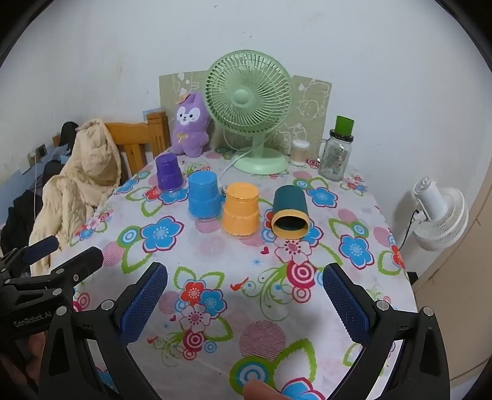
Would you need to subtract from the purple cup at column 168, row 173's x-coordinate to reach the centre's x? -> no
If the orange cup at column 239, row 213 had been mistakenly moved to exactly where the green lid at column 344, row 126 is, which way would it need to go back in the image, right or left? -> left
If the purple cup at column 168, row 173 is handed over to where the green desk fan at column 248, row 113 sits, which way does it travel in the image, left or right? -> right
